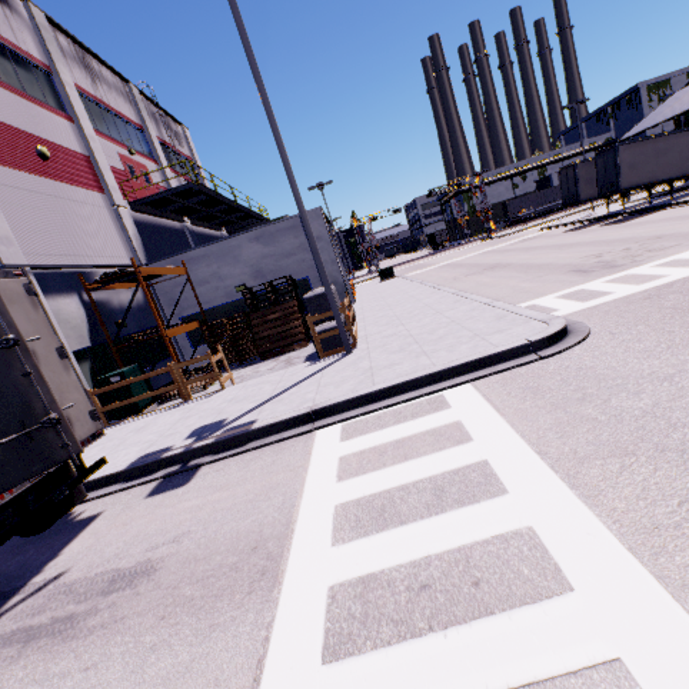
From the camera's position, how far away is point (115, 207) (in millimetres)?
20278

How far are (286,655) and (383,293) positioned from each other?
86.7ft

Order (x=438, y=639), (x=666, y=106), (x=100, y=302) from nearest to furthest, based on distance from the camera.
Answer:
(x=438, y=639)
(x=100, y=302)
(x=666, y=106)

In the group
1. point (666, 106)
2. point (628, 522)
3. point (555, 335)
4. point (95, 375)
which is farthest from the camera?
point (666, 106)

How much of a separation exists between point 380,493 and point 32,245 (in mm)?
14092

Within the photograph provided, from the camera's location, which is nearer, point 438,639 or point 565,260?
point 438,639

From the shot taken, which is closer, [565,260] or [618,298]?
[618,298]

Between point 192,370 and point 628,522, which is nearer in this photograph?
point 628,522

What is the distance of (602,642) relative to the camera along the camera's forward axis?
2524 millimetres

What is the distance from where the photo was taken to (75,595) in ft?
17.4

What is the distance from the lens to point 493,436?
18.5ft

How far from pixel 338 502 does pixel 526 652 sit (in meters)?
2.98

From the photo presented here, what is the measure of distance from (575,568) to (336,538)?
2349mm

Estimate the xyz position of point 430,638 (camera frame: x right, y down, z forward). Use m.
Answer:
(0.61, 2.06, 3.00)

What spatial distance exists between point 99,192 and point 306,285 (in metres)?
8.85

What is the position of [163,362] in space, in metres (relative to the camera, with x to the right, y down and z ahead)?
(-7.50, 0.84, 19.84)

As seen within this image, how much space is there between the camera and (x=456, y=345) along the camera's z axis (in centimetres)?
987

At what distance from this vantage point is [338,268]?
2042 centimetres

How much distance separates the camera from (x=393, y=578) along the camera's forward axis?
3.73 meters

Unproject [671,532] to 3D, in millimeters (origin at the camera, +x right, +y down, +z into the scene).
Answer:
(2466, 1418, 3158)

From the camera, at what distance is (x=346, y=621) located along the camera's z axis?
3436 mm

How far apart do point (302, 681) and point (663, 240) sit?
18694 millimetres

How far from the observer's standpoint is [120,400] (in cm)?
1449
